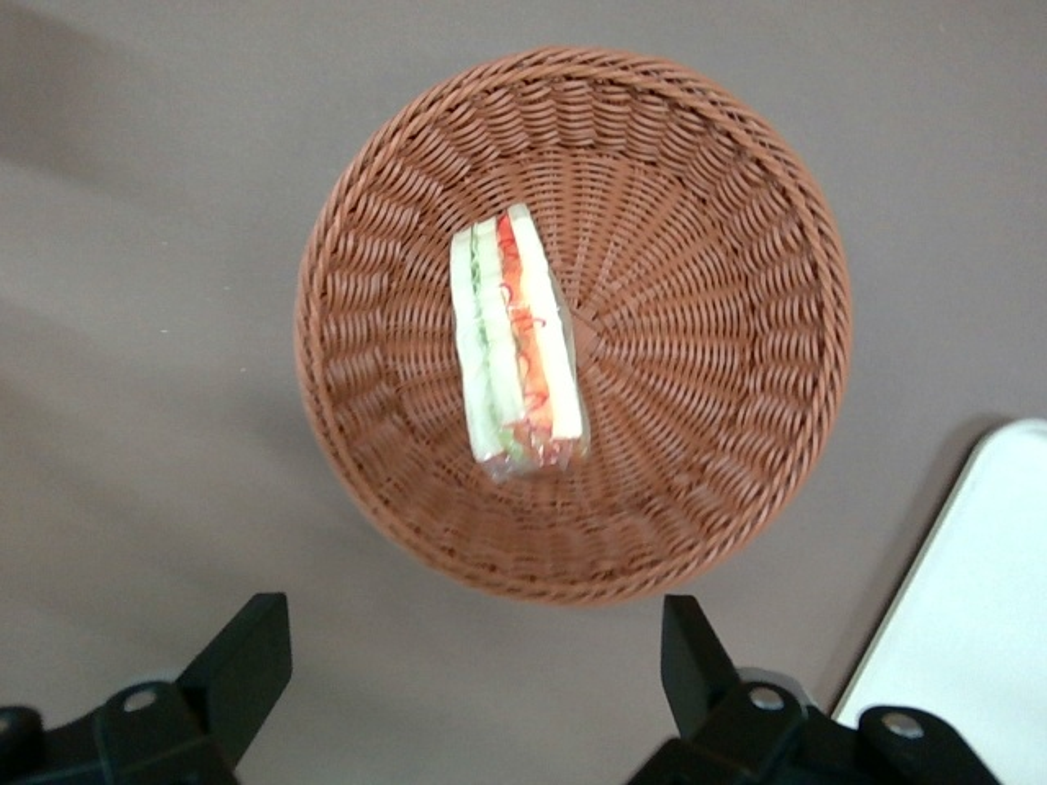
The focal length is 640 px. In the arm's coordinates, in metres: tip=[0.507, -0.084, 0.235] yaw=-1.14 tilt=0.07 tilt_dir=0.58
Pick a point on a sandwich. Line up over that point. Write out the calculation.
Sandwich: pixel (521, 344)
Going straight down, the gripper lands at: (510, 447)
Error right in the image: about 0.009 m
Error up in the image: about 0.065 m
Image right, in the arm's axes = (cos(yaw), sin(yaw)) = (cos(-1.14), sin(-1.14)) = (0.418, -0.909)
Image up, in the arm's axes = (-sin(yaw), cos(yaw)) = (0.909, 0.418)
Move = error right * image right + error up * image up = 0.009 * (0.418, -0.909) + 0.065 * (0.909, 0.418) = (0.063, 0.019) m
New position = tip + move = (0.507, -0.084) + (0.063, 0.019) = (0.570, -0.065) m
Distance to move = sqrt(0.063^2 + 0.019^2) = 0.066 m
Lined up before moving (within 0.02 m)? 0.066 >= 0.02, so no
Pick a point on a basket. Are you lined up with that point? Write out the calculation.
Basket: pixel (720, 311)
Going straight down, the gripper lands at: (510, 447)
Error right in the image: about 0.124 m
Error up in the image: about 0.081 m
Image right, in the arm's axes = (cos(yaw), sin(yaw)) = (cos(-1.14), sin(-1.14)) = (0.418, -0.909)
Image up, in the arm's axes = (-sin(yaw), cos(yaw)) = (0.909, 0.418)
Move = error right * image right + error up * image up = 0.124 * (0.418, -0.909) + 0.081 * (0.909, 0.418) = (0.125, -0.079) m
New position = tip + move = (0.507, -0.084) + (0.125, -0.079) = (0.632, -0.163) m
Distance to move = sqrt(0.125^2 + (-0.079)^2) = 0.148 m
Lined up (within 0.02 m)? 0.148 >= 0.02, so no
